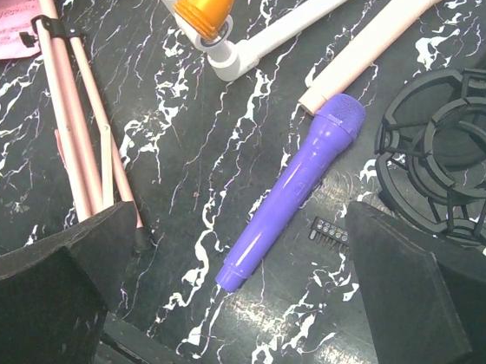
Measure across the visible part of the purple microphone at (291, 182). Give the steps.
Physical span ≈ 23.1 cm
Opposite edges: (217, 281), (355, 100)
Span in the image = √((355 − 217)² + (281 − 100)²) = 228 px
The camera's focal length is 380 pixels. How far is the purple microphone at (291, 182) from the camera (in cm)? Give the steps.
Distance from the camera = focal length × physical span / span in the image = 380 × 23.1 / 228 = 38.5 cm
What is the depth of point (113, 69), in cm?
49.7
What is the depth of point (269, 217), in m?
0.379
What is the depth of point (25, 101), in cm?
51.7
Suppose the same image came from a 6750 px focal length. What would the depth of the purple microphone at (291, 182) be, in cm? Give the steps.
Distance from the camera = focal length × physical span / span in the image = 6750 × 23.1 / 228 = 683.9 cm
